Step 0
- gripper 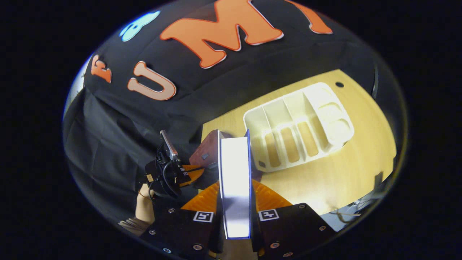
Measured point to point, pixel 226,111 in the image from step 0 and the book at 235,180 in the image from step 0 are 67 cm apart.
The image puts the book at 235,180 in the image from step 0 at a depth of 12 cm.
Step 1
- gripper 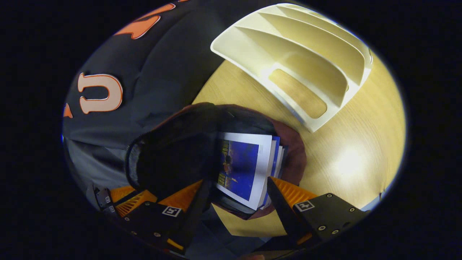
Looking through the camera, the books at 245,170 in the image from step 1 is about 20 cm away.
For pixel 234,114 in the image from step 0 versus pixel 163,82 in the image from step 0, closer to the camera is pixel 163,82 in the image from step 0.
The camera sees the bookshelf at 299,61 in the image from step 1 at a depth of 21 cm.
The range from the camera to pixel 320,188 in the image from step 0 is 30 cm.
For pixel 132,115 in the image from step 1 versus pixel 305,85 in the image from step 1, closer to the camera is pixel 305,85 in the image from step 1.
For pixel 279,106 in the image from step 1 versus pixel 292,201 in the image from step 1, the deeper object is pixel 279,106 in the image from step 1.
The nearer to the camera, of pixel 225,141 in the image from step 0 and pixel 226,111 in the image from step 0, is pixel 225,141 in the image from step 0.
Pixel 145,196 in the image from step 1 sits 11 cm from the camera.
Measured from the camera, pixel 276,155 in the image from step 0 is 48 cm away.
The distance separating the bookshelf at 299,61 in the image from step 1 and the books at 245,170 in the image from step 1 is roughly 32 cm.
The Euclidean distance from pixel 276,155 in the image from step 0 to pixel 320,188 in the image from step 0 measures 26 cm.
